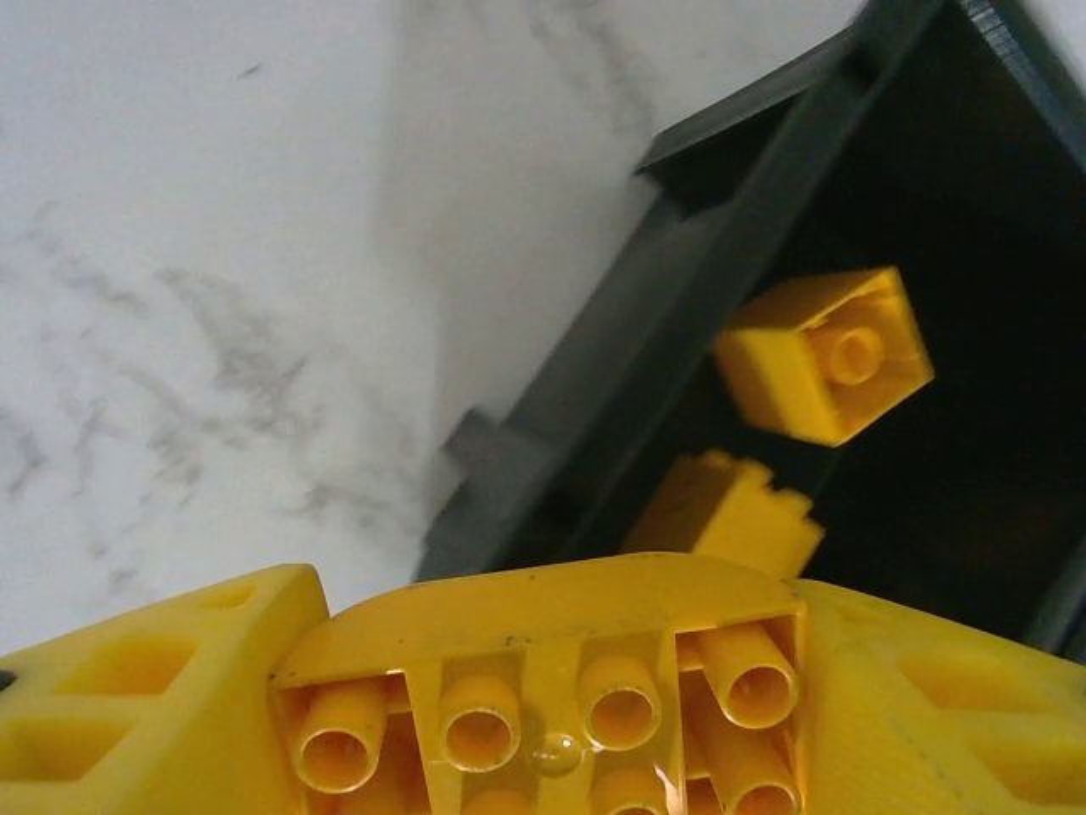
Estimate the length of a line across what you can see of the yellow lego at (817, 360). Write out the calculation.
Physical size ≈ 4.9 cm
Opposite edges: (731, 391), (915, 326)
Size in the image = √((915 - 731)² + (391 - 326)²) = 195 px
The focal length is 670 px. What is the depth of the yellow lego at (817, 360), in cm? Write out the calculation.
Depth = focal length × physical size / size in the image = 670 × 4.9 / 195 = 16.8 cm
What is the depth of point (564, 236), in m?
0.180
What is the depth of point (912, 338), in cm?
16.4
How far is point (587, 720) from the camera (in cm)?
7.4
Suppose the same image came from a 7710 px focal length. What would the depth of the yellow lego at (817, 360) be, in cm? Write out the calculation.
Depth = focal length × physical size / size in the image = 7710 × 4.9 / 195 = 193.7 cm
